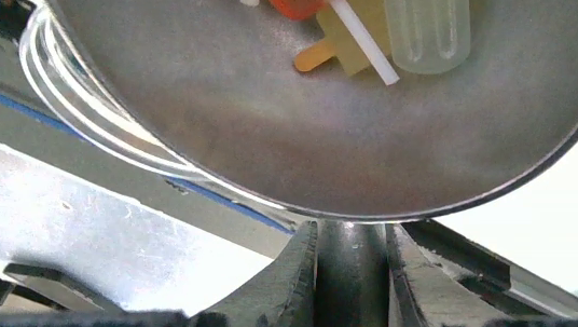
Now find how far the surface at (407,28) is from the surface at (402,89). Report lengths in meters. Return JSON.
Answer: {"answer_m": 0.012}
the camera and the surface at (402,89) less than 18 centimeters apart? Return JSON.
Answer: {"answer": true}
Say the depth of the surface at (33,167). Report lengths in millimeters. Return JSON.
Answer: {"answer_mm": 366}
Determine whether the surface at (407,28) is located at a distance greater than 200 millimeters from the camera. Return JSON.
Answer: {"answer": false}
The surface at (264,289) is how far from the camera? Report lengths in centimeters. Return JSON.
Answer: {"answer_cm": 9.2}
